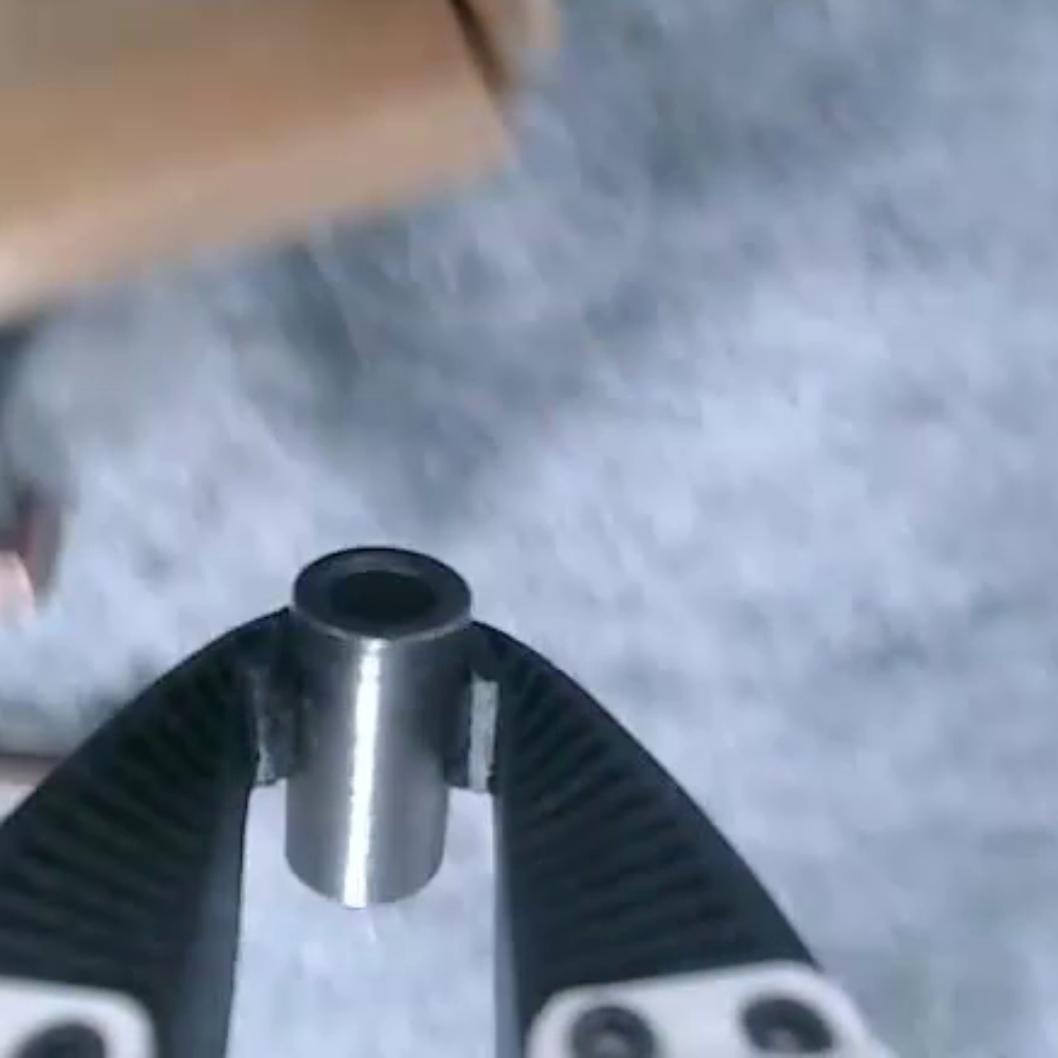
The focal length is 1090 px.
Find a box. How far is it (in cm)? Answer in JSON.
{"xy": [64, 163], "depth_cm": 8.3}
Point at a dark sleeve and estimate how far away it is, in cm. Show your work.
Pixel: (372, 731)
Edges: (367, 549), (385, 902)
Apparent size = sqrt((385 - 367)^2 + (902 - 549)^2) = 353 px
Actual size: about 3.9 cm
Distance from the camera = focal length * actual size / apparent size = 1090 * 3.9 / 353 = 12.0 cm
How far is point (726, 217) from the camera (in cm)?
12.0
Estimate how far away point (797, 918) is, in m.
0.201
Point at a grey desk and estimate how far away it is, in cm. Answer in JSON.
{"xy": [911, 379], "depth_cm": 13.5}
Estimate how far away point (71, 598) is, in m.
0.147
